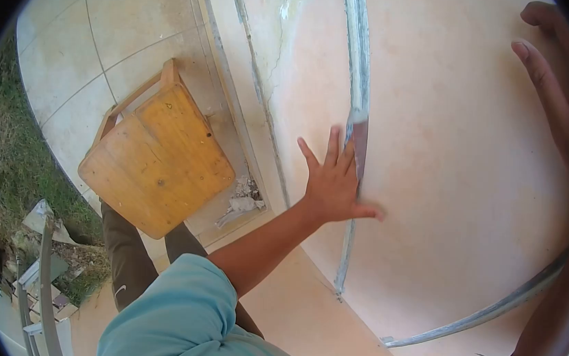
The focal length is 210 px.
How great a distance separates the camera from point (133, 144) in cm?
32.5

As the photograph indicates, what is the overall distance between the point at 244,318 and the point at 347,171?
0.489 metres

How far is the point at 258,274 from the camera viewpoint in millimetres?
324

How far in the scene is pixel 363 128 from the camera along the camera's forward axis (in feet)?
0.899

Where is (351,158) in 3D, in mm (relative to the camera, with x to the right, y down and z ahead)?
(106, -31, 323)

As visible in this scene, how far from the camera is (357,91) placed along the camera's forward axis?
26.8 cm

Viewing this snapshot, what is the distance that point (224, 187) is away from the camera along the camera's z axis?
1.635ft

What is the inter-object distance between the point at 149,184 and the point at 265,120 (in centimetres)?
38.1

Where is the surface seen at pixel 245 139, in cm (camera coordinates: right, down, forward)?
(-17.5, -17.3, 92.9)

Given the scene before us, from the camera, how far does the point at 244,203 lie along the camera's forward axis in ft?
3.783

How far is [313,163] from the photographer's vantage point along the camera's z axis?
0.369 m

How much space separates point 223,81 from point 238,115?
157 mm

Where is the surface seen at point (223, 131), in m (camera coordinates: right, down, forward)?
(-0.277, -0.217, 0.932)

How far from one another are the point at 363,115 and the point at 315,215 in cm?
17.5

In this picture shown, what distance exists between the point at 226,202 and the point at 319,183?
884 mm

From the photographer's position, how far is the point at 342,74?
26.0 cm

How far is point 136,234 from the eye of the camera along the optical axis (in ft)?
1.993
